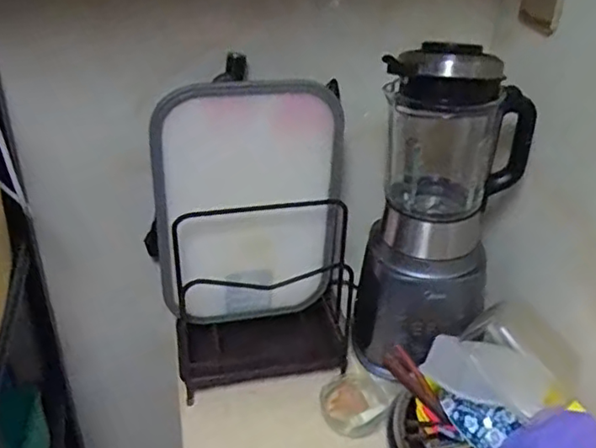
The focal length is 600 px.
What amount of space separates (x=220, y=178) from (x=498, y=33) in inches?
18.45

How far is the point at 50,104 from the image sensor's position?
0.68 metres

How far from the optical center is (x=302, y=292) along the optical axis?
1006mm

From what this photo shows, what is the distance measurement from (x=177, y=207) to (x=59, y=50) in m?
0.36

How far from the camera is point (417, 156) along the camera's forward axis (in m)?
0.80

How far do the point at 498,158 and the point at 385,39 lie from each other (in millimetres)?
363

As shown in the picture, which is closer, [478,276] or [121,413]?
[478,276]

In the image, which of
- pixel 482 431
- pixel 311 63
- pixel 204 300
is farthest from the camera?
pixel 311 63

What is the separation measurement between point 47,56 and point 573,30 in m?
0.64

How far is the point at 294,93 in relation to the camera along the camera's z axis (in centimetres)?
82.4

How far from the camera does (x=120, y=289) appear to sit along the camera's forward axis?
1.06 m

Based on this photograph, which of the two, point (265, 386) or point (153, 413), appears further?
point (153, 413)

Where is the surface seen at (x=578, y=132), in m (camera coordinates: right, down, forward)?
(0.378, -0.123, 0.811)

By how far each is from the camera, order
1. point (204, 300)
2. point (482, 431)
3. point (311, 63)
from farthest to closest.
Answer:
point (311, 63), point (204, 300), point (482, 431)

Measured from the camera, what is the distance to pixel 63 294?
1051 millimetres

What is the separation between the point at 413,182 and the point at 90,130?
44.0 centimetres

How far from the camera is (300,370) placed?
3.239ft

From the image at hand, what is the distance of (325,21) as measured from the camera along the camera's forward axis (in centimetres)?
100.5

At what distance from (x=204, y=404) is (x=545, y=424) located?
1.631 feet

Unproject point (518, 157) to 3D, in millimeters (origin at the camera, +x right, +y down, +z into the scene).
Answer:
(315, -94, 861)

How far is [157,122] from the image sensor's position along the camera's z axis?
78.8cm

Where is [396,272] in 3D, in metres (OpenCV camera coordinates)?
(0.151, 0.074, 0.921)
